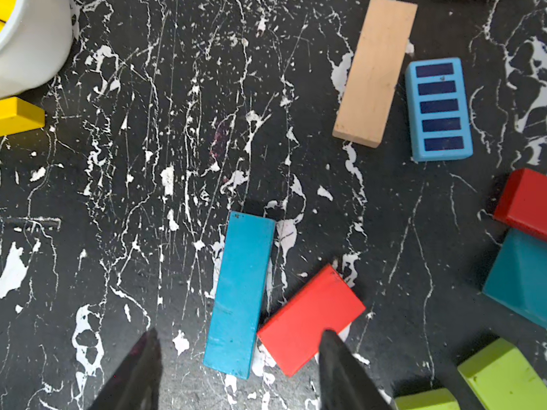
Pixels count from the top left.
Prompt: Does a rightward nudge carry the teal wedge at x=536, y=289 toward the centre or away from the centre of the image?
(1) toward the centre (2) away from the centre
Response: 2

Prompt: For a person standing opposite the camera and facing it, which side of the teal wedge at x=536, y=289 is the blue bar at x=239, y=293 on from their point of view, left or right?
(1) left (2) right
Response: 2

